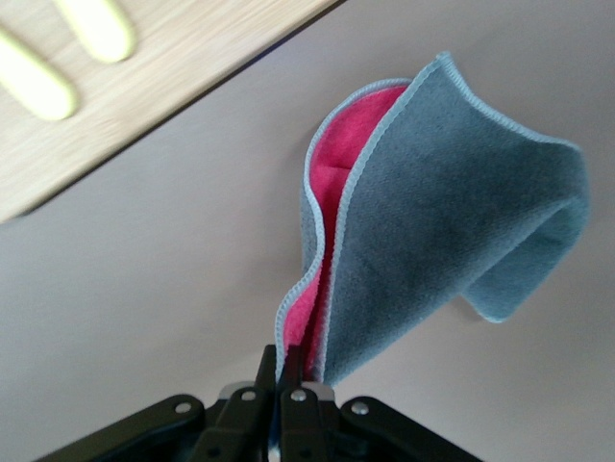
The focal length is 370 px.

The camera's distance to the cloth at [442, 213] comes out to 21 cm.
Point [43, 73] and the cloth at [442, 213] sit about 23 cm from each other.
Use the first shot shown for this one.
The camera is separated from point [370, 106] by 19 cm.
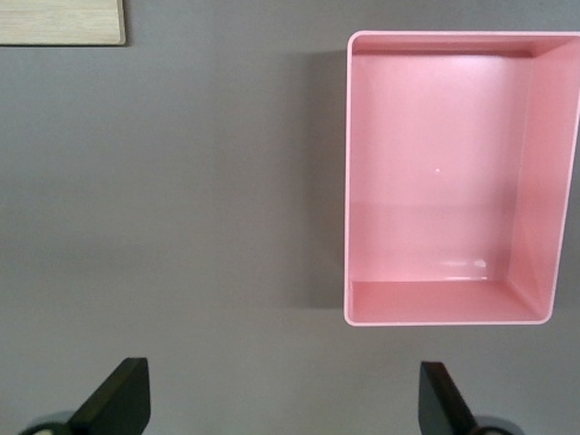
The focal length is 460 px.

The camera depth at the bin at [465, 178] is 57 cm.
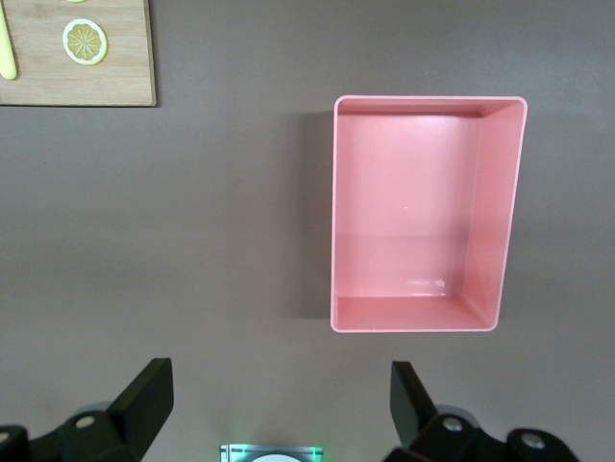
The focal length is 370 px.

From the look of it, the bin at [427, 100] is 47 cm from the camera.
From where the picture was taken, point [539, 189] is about 58 cm away.
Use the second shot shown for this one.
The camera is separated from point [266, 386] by 67 cm.
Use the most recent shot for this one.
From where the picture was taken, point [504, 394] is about 67 cm away.
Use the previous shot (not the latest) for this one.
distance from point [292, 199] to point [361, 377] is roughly 28 cm
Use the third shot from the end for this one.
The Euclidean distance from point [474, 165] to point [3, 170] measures 27 cm.
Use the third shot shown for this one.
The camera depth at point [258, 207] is 59 cm.
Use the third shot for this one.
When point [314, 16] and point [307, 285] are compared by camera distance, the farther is point [307, 285].
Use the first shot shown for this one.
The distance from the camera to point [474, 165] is 20 cm.
